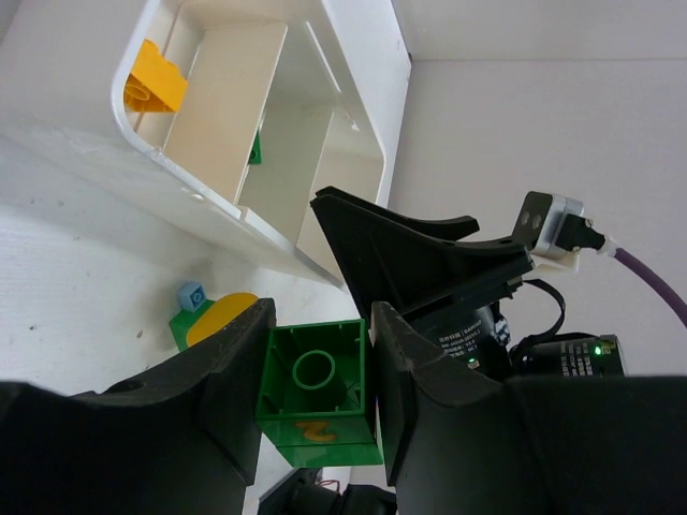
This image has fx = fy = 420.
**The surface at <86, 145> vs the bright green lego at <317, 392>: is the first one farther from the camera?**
yes

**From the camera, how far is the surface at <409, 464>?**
Close to 6.6 cm.

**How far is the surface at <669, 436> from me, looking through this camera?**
Maybe 3.1 cm.

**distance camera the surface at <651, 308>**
Estimated at 69.2 cm.

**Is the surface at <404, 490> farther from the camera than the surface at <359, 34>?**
no

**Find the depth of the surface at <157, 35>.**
Depth: 24.4 cm.

